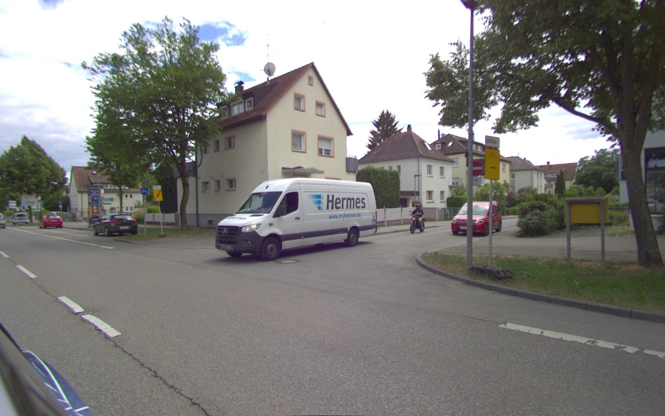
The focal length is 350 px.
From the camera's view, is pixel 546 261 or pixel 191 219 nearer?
pixel 546 261

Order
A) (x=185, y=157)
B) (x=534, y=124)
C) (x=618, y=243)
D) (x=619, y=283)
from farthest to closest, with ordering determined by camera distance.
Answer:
(x=185, y=157)
(x=618, y=243)
(x=534, y=124)
(x=619, y=283)

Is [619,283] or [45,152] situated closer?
[619,283]

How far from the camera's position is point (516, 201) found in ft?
193

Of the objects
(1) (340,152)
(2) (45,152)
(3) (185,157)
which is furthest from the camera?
(2) (45,152)

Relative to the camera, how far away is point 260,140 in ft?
71.2

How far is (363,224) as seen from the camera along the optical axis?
1434 centimetres

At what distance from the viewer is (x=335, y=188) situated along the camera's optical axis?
1308 centimetres

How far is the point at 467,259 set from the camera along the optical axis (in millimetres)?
9299

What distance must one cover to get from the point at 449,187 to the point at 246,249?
35.9 meters

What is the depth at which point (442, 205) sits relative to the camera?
39856 millimetres

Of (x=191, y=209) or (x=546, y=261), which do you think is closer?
(x=546, y=261)

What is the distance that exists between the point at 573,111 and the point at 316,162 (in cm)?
1763

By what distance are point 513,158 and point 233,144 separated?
238 ft

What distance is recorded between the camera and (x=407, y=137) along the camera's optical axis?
4070 cm

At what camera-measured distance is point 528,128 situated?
34.1 ft

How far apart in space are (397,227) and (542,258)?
1621 centimetres

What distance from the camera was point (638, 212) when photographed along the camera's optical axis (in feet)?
23.5

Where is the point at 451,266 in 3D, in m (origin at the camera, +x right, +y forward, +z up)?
(2.89, 8.06, -1.35)

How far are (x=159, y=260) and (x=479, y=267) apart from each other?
30.5 feet

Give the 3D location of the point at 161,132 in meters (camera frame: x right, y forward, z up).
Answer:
(-9.17, 19.09, 3.98)

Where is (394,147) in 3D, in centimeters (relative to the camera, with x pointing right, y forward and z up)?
(791, 4062, 682)

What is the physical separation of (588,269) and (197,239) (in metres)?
16.3
